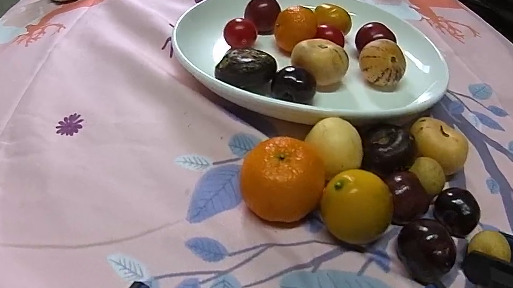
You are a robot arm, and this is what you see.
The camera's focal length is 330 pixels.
**Question:** Suppose the small red fruit at (x=239, y=32) and the orange at (x=284, y=170) were shifted, keeping their distances from the camera, so it looked straight through both. Which would be in front, the small red fruit at (x=239, y=32) or the orange at (x=284, y=170)?
**Answer:** The orange.

**Question:** Scanning the photo from top to bottom, which of the small red fruit at (x=239, y=32) or the orange at (x=284, y=170) would you reach first?
**Answer:** The small red fruit.

**Question:** Does the orange at (x=284, y=170) fall short of being as far from the camera as the small red fruit at (x=239, y=32)?
**Answer:** Yes.

**Question:** If the dark purple fruit at (x=424, y=242) shifted slightly left in the frame, would the horizontal distance between the dark purple fruit at (x=424, y=242) and the orange at (x=284, y=170) shrink?
**Answer:** Yes.

**Question:** If this photo were rotated a quarter turn counterclockwise, would the dark purple fruit at (x=424, y=242) end up above or below the small red fruit at (x=239, y=32)?
**Answer:** Above.

